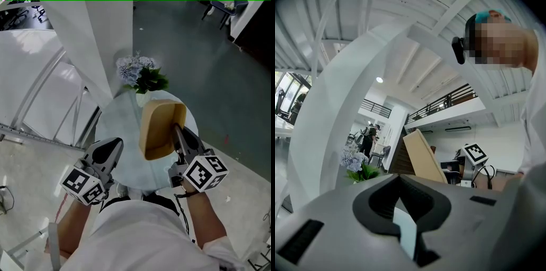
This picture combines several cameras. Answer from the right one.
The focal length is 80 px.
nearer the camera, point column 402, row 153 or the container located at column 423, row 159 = The container located at column 423, row 159
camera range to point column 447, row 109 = 2.95 meters
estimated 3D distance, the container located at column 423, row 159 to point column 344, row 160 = 0.29 meters
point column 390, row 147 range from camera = 2.48 meters
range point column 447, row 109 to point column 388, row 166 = 2.93 meters
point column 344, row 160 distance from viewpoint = 0.23 meters
